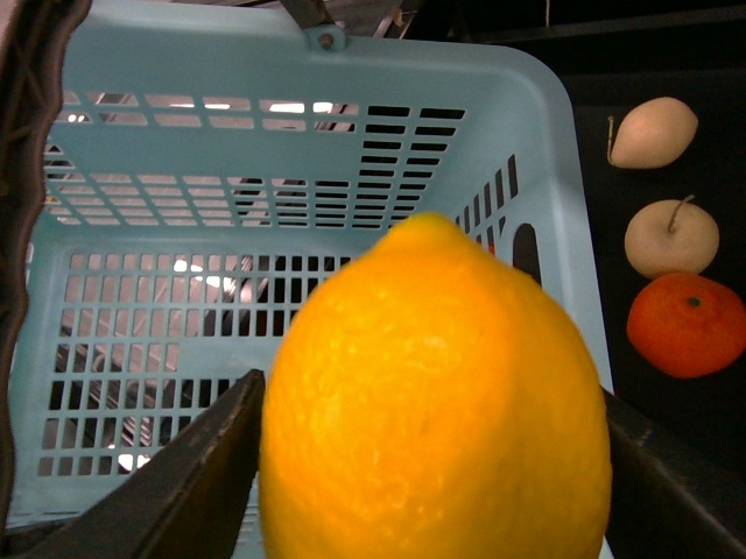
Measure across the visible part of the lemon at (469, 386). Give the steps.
True span ~ 5.6 cm
Endpoints: (267, 386), (599, 386)
Span in the image = 599 - 267 = 332 px
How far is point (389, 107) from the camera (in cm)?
25.3
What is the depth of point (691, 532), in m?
0.07
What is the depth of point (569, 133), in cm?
22.4
